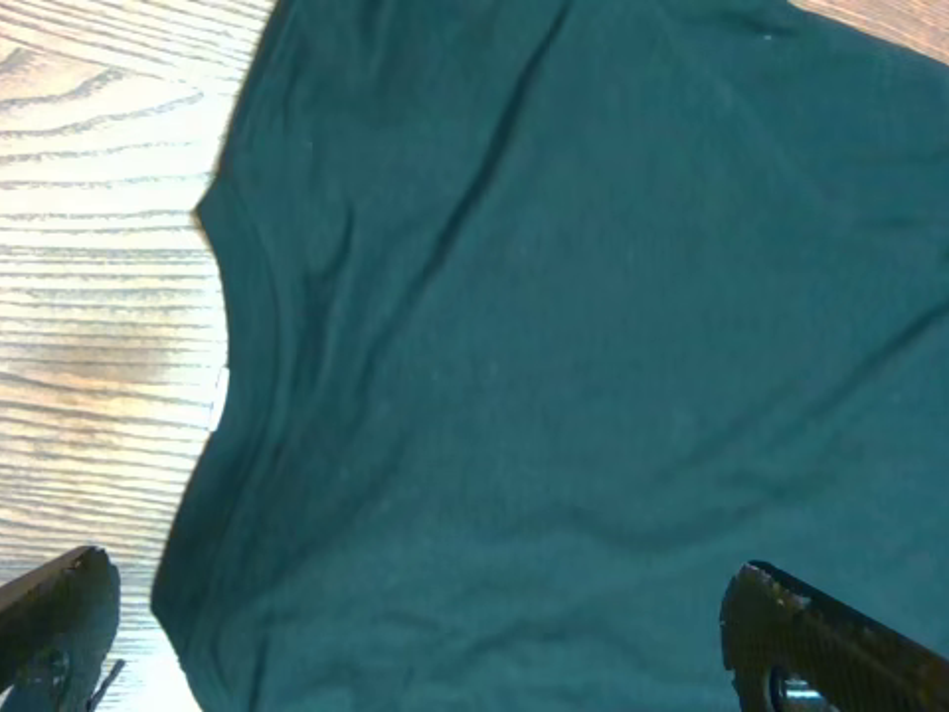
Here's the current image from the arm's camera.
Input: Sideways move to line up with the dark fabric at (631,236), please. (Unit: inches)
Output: 4.0 inches to the right
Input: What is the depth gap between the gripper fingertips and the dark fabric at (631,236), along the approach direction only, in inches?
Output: 9.6 inches
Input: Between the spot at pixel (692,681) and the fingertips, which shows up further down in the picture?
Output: the spot at pixel (692,681)
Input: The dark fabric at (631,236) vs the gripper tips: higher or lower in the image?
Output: higher
